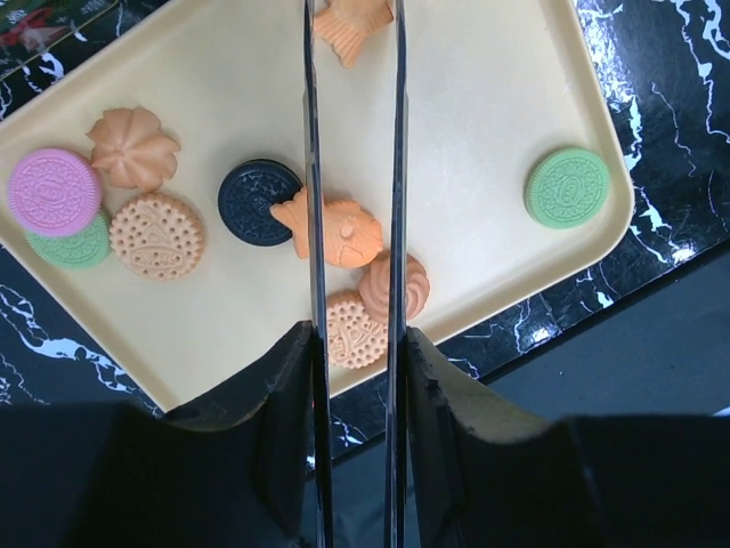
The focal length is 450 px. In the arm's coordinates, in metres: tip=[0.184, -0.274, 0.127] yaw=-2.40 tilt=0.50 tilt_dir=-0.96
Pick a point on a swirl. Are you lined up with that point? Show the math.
Swirl: at (373, 288)
Where the gripper would land: (351, 250)
Offset right in the picture ≈ 0.013 m
Offset up in the picture ≈ -0.023 m
Picture right, in the arm's axes = (cos(yaw), sin(yaw)) = (cos(-2.40), sin(-2.40)) = (-0.737, -0.675)
Picture up, in the arm's axes = (-sin(yaw), cos(yaw)) = (0.675, -0.737)
Move = offset right * picture right + offset up * picture up = 0.013 * (-0.737, -0.675) + (-0.023) * (0.675, -0.737) = (-0.025, 0.008) m
New position = tip + move = (0.184, -0.274) + (-0.025, 0.008) = (0.159, -0.266) m
Distance to move = sqrt((-0.025)^2 + 0.008^2) = 0.026 m
Lined up (within 0.02 m)? 0.026 >= 0.02, so no
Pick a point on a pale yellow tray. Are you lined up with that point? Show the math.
Pale yellow tray: at (505, 91)
Where the gripper would land: (351, 250)
Offset right in the picture ≈ 0.081 m
Offset up in the picture ≈ 0.079 m
Picture right, in the arm's axes = (cos(yaw), sin(yaw)) = (cos(-2.40), sin(-2.40)) = (-0.737, -0.675)
Picture up, in the arm's axes = (-sin(yaw), cos(yaw)) = (0.675, -0.737)
Move = offset right * picture right + offset up * picture up = 0.081 * (-0.737, -0.675) + 0.079 * (0.675, -0.737) = (-0.006, -0.113) m
New position = tip + move = (0.184, -0.274) + (-0.006, -0.113) = (0.178, -0.387) m
Distance to move = sqrt((-0.006)^2 + (-0.113)^2) = 0.113 m
Lined up (within 0.02 m)? 0.113 >= 0.02, so no
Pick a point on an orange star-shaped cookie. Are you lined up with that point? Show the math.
Orange star-shaped cookie: at (348, 22)
Where the gripper would land: (351, 250)
Offset right in the picture ≈ 0.000 m
Offset up in the picture ≈ 0.108 m
Picture right, in the arm's axes = (cos(yaw), sin(yaw)) = (cos(-2.40), sin(-2.40)) = (-0.737, -0.675)
Picture up, in the arm's axes = (-sin(yaw), cos(yaw)) = (0.675, -0.737)
Move = offset right * picture right + offset up * picture up = 0.000 * (-0.737, -0.675) + 0.108 * (0.675, -0.737) = (0.073, -0.080) m
New position = tip + move = (0.184, -0.274) + (0.073, -0.080) = (0.257, -0.354) m
Distance to move = sqrt(0.073^2 + (-0.080)^2) = 0.108 m
Lined up (within 0.02 m)? 0.108 >= 0.02, so no
